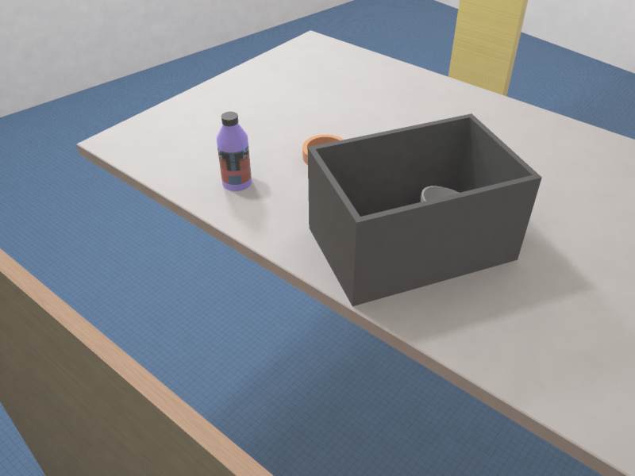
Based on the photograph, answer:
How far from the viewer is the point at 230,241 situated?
1.076 meters

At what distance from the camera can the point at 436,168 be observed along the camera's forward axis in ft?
3.564

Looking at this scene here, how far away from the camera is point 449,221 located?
0.896m

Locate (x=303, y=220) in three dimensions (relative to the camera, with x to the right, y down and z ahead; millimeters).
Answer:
(-25, -32, 1099)

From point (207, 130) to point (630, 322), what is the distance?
35.47 inches

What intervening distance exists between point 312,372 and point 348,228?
46.85 inches

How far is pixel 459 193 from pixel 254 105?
0.684 metres

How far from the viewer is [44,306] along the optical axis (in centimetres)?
65.4

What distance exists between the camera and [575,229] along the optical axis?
3.531 feet

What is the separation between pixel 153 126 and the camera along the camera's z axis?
1344 millimetres

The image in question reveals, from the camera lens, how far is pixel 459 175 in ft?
3.667

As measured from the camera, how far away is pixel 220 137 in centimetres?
110.1

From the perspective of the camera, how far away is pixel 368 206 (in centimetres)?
108.7

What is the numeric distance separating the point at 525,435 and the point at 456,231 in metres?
1.138

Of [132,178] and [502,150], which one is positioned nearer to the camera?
[502,150]

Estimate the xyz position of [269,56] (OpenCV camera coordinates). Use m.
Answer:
(-0.127, -0.479, 1.606)

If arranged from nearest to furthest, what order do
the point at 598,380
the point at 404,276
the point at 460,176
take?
the point at 598,380 → the point at 404,276 → the point at 460,176

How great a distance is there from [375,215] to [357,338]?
128.9 centimetres

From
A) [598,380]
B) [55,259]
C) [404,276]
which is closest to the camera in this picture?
[598,380]

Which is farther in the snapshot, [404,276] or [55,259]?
[55,259]

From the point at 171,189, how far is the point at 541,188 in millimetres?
713

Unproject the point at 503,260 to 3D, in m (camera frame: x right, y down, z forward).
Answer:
(0.308, 0.037, 1.006)

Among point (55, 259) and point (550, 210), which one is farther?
point (55, 259)
